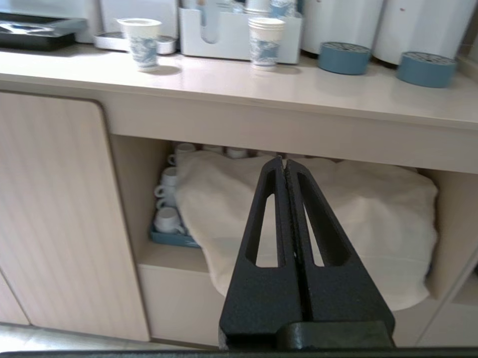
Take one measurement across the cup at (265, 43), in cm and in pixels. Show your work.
Real size ≈ 6.5 cm
Endpoints: (249, 42), (279, 45)
Size in pixels = √((279 - 249)² + (45 - 42)²) = 30 px
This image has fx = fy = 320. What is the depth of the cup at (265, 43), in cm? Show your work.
Depth = focal length · real size / size in pixels = 320 · 6.5 / 30 = 69.3 cm
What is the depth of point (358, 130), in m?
0.587
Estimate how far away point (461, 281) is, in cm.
78.0
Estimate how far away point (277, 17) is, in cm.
73.3
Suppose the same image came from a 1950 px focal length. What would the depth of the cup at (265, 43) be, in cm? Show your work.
Depth = focal length · real size / size in pixels = 1950 · 6.5 / 30 = 422.5 cm
